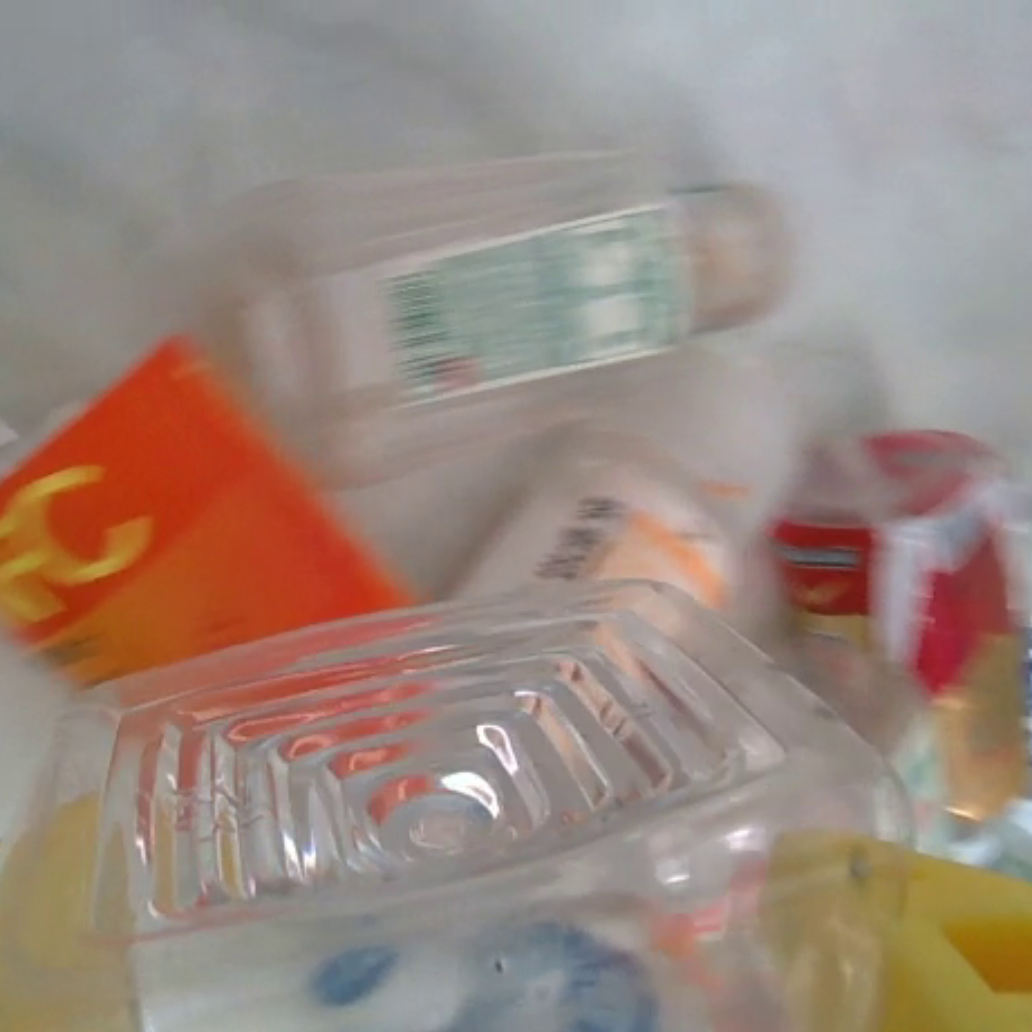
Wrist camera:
Input: Looking at this image, is the green-white label at (x=585, y=292) placed to the right or the left of the orange-white label at (x=153, y=538)?
Output: right
Input: Based on the image, is the green-white label at (x=585, y=292) more than 14 mm across? Write 1 for yes and 0 for no.
Output: 1
Input: To put the green-white label at (x=585, y=292) at the orange-white label at (x=153, y=538), which way in the frame must it move? Answer with up or down.
Output: down
